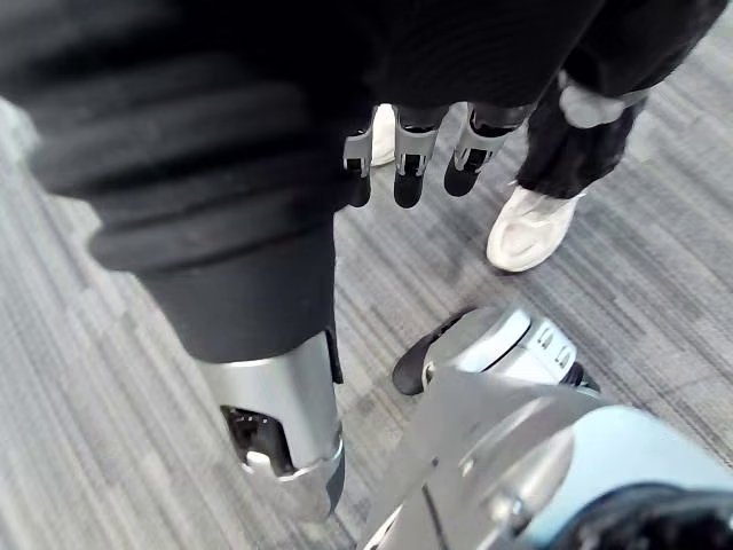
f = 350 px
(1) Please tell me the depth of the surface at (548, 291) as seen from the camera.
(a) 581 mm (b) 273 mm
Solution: a
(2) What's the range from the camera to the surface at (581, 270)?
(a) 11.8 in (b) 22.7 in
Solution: b
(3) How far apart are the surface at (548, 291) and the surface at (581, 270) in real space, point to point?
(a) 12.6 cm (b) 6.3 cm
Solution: b
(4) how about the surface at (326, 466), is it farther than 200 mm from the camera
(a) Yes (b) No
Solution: b
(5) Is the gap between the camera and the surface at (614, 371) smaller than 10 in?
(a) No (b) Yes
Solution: a
